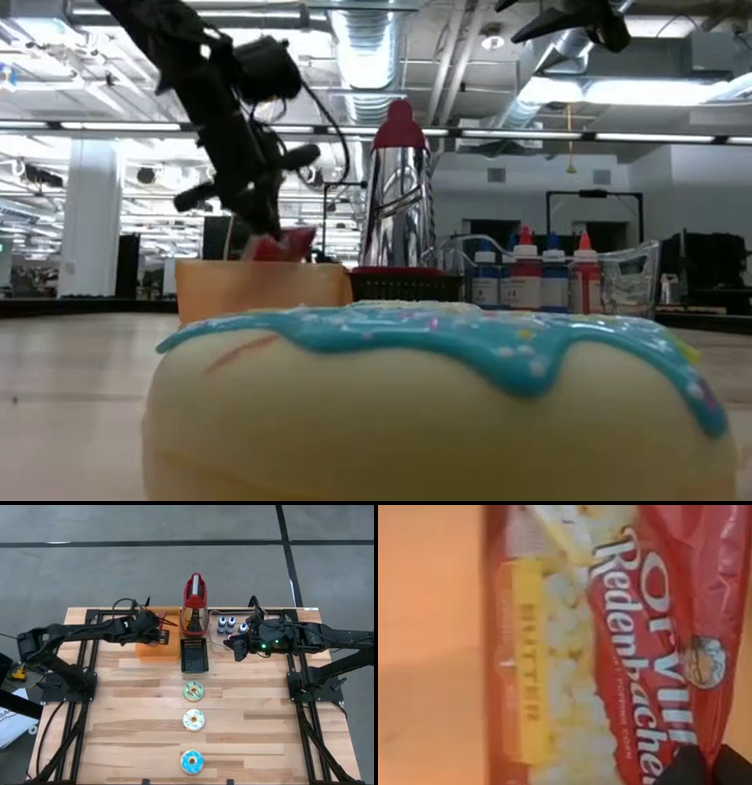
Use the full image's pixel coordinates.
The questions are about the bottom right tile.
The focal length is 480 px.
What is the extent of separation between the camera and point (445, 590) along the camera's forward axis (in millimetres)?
215

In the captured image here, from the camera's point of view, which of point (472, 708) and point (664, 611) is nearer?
point (664, 611)

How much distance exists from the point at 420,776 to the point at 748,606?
0.16 m

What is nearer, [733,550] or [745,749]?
[733,550]

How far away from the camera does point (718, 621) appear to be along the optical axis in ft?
0.32

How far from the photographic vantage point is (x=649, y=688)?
0.358 ft

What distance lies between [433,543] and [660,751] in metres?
0.15

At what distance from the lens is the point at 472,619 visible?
0.697 ft

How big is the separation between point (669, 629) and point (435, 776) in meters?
0.13

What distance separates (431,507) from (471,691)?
0.08m

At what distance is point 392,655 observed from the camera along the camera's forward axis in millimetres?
206

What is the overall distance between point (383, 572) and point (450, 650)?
4.1 centimetres

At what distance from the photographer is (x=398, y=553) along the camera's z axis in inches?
8.55

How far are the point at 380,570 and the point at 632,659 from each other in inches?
5.45

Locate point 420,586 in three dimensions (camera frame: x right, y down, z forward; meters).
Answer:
(-0.057, -0.024, 0.215)

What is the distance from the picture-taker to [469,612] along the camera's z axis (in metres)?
0.21

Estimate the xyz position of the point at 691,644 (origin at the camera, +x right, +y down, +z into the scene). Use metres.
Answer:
(0.027, 0.000, 0.099)

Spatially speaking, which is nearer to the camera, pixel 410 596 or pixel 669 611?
pixel 669 611

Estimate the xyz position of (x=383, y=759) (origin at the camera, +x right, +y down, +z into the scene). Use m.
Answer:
(-0.067, 0.043, 0.195)

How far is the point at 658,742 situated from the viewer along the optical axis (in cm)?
10.8

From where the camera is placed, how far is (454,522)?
22.4 cm
